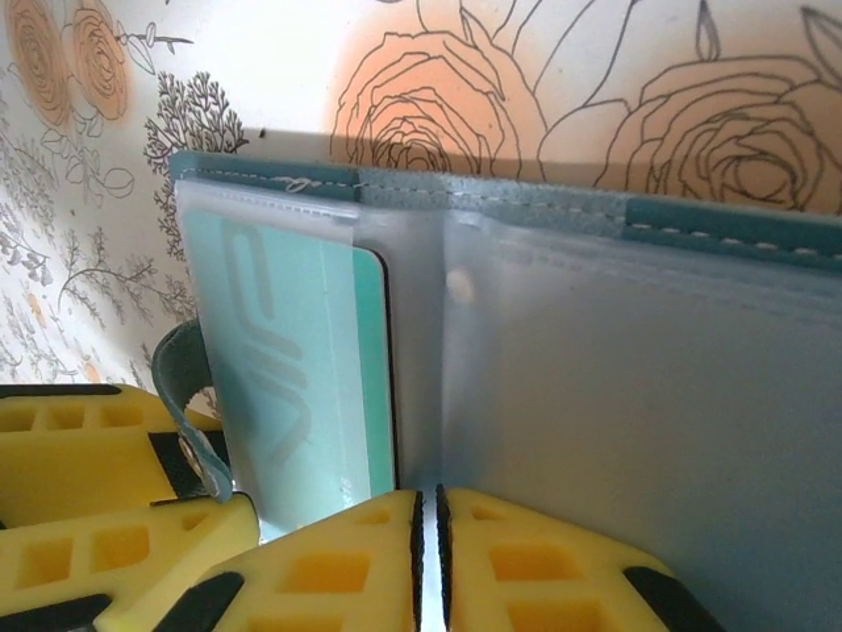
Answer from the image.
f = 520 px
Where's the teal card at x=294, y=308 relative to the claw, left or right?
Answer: left
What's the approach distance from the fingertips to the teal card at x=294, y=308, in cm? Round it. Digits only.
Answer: 1
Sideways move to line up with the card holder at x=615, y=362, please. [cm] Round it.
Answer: right 2
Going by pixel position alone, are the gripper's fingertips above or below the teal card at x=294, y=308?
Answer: below
